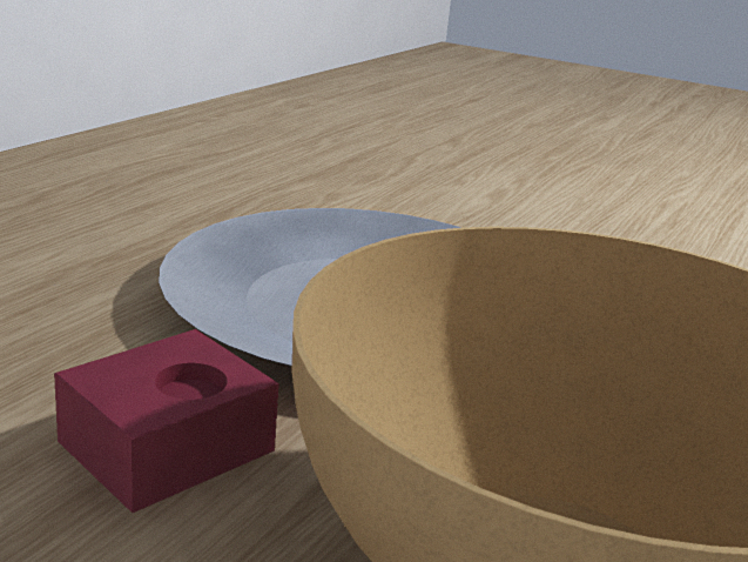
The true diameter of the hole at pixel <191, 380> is 0.03 m.
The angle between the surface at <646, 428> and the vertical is 44°.
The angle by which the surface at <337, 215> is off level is 19°.
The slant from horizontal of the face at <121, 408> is 0°.
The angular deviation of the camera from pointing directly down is 67°.
